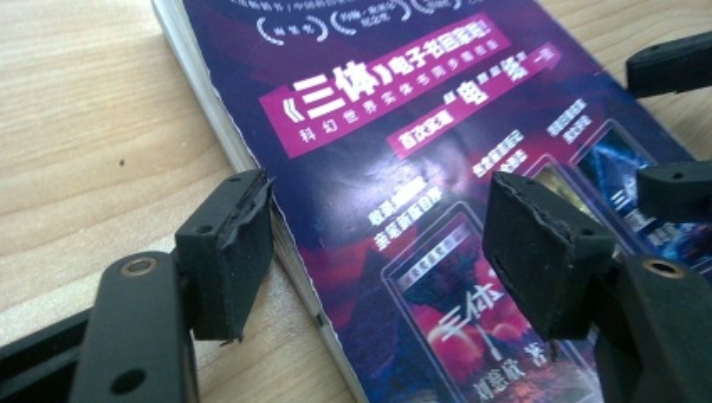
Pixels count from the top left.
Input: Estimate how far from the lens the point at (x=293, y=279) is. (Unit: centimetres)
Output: approximately 11 centimetres
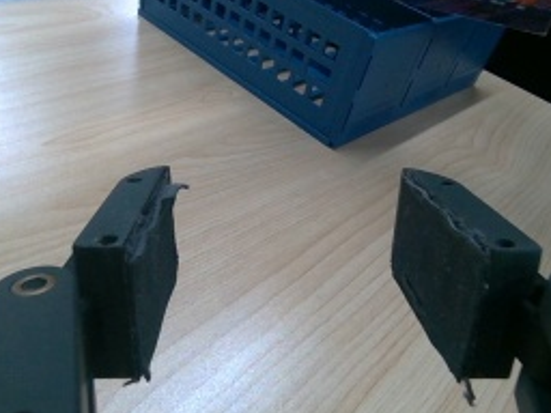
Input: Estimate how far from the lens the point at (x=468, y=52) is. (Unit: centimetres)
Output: approximately 43 centimetres
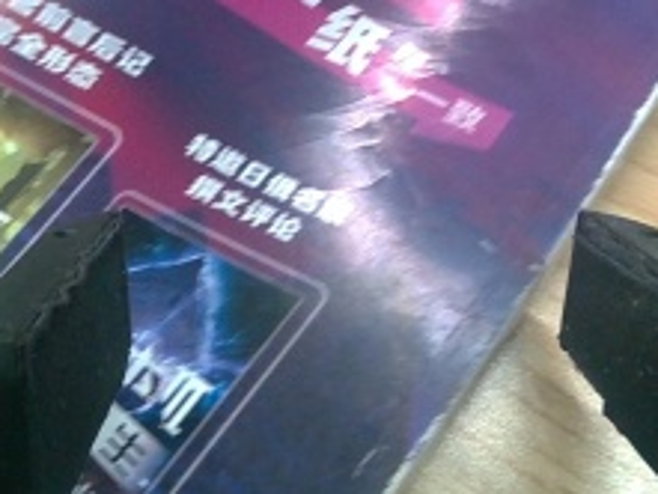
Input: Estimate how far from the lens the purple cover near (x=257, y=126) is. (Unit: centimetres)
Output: approximately 11 centimetres
